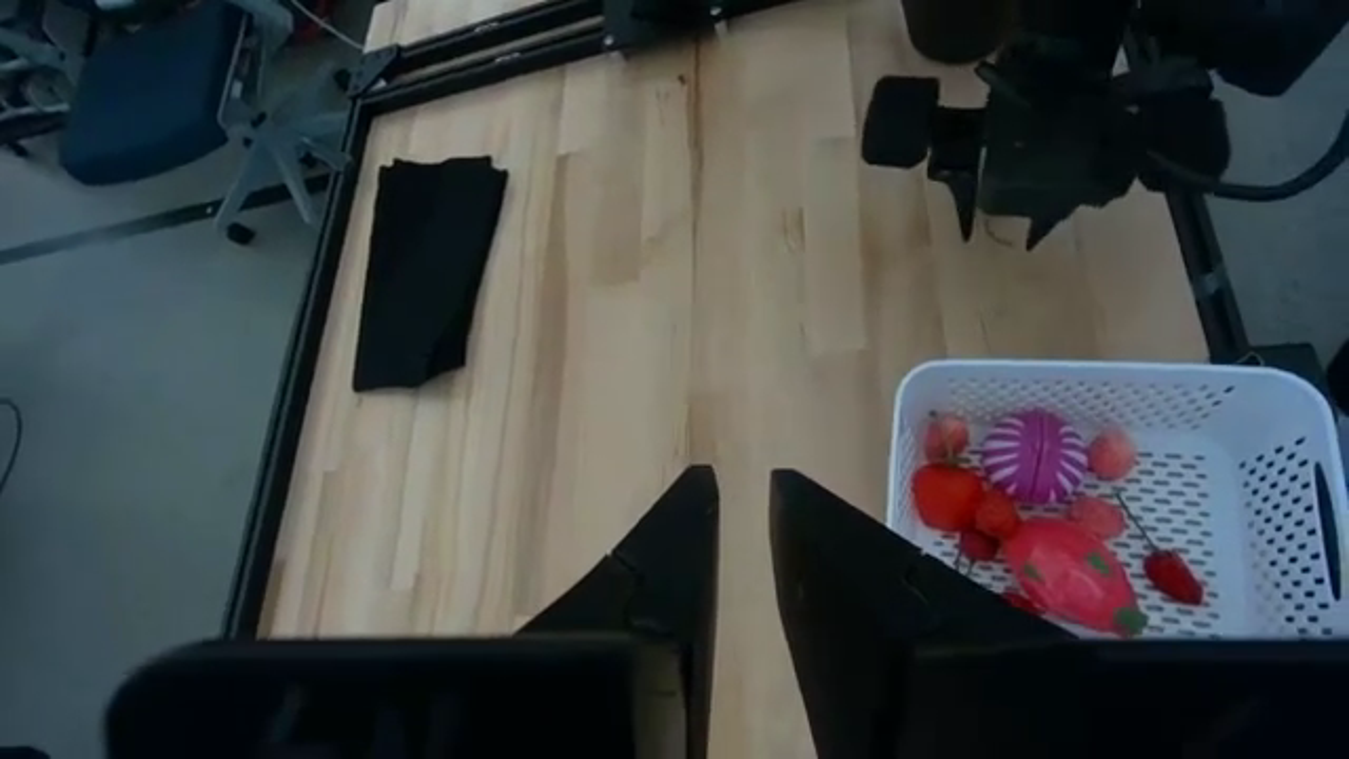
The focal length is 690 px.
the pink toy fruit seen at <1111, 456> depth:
0.401 m
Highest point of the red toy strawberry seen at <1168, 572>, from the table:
0.016 m
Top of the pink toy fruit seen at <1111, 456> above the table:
0.019 m
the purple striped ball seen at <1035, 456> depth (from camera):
0.387 m
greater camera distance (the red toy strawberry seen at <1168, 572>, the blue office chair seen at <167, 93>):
the blue office chair
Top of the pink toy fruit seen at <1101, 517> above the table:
0.027 m
